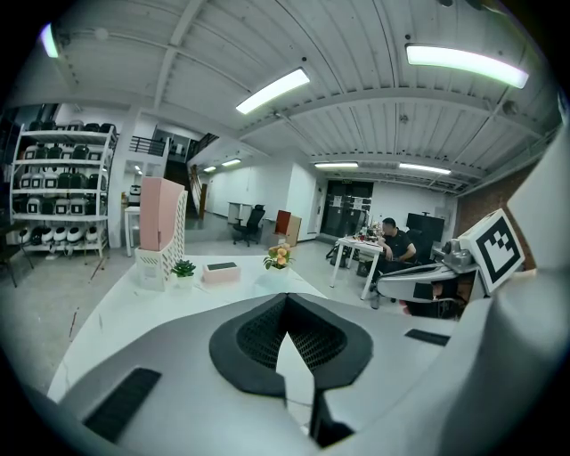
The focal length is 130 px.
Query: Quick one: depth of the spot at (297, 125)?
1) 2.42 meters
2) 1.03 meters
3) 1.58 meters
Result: 1
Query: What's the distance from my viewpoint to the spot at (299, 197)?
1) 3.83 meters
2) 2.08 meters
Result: 1
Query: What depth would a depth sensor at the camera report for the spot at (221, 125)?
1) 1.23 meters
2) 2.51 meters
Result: 2
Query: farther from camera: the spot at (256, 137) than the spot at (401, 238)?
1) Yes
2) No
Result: 1
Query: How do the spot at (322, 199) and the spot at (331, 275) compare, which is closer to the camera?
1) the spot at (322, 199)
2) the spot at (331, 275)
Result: 2
